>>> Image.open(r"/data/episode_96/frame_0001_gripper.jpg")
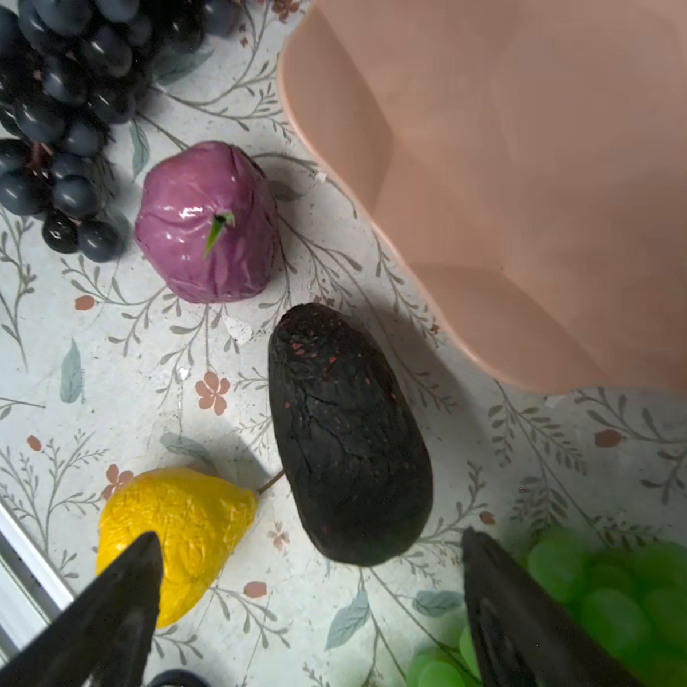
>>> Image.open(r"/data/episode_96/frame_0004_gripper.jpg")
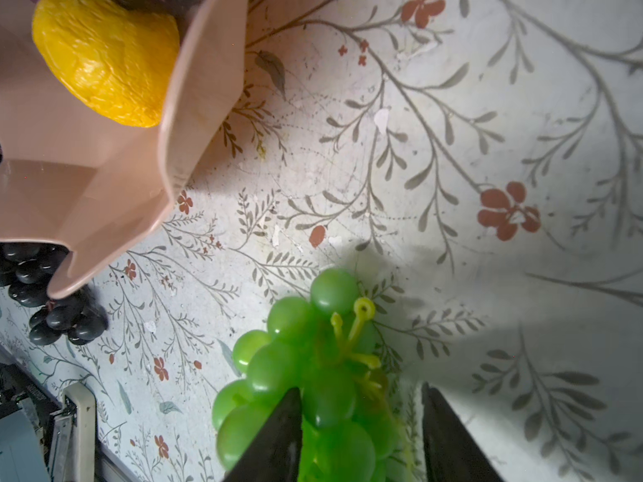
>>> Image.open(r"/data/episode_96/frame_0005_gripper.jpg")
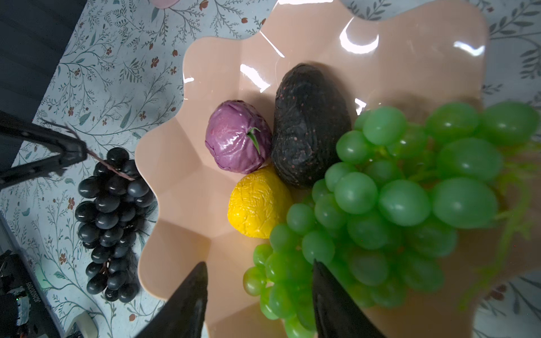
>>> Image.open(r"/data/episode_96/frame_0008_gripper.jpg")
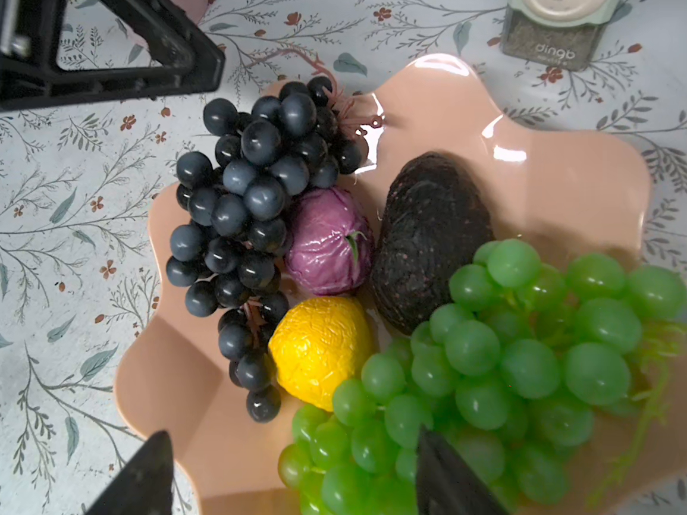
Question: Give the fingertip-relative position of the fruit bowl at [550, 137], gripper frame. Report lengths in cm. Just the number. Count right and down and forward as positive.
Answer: [12.5, -3.6, 12.8]

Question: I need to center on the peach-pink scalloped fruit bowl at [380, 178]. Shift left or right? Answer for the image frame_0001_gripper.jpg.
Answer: right

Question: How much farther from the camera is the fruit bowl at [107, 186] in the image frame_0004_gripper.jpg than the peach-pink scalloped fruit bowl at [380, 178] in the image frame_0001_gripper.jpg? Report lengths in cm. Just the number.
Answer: 2.6

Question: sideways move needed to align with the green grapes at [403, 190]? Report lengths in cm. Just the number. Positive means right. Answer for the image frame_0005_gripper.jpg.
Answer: 6.0

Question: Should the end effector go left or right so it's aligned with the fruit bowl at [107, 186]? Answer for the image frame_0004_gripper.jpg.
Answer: left

